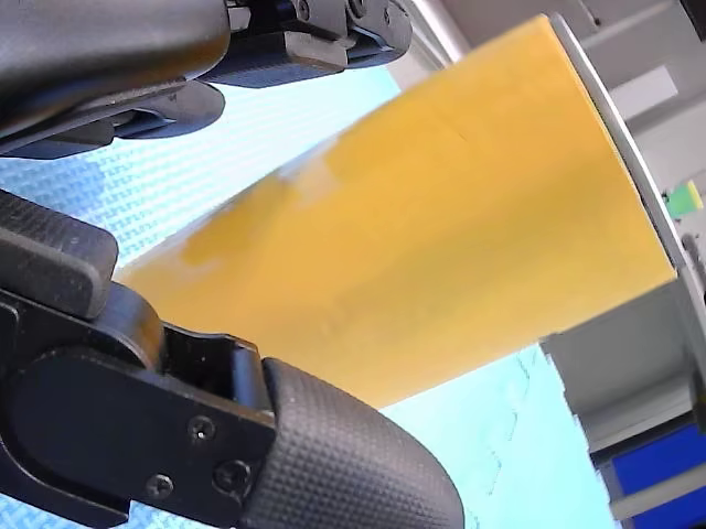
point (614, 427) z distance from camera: 2239 millimeters
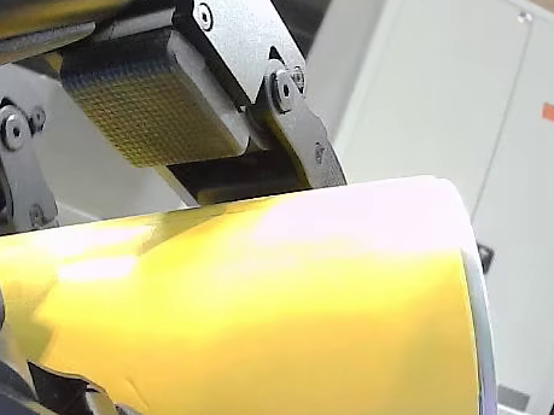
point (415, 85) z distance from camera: 2368 millimeters
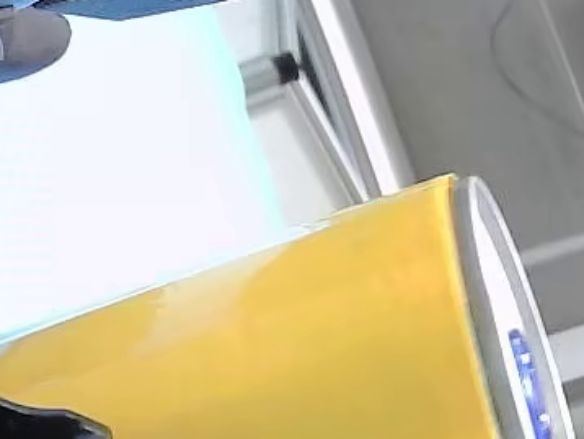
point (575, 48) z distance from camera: 2428 millimeters
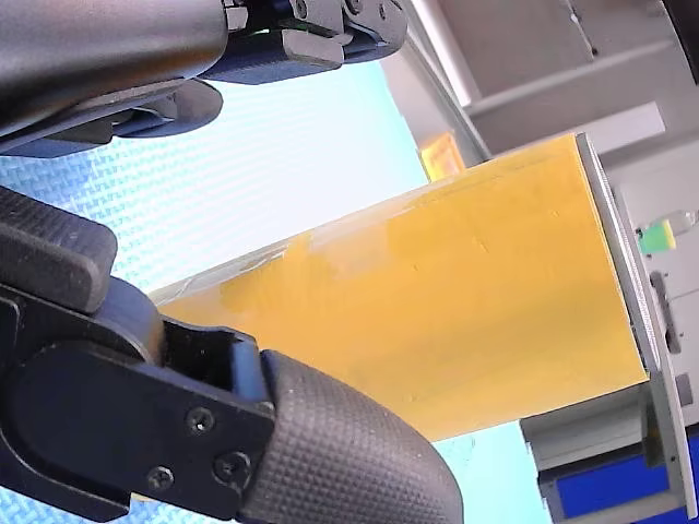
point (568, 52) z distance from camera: 2190 millimeters
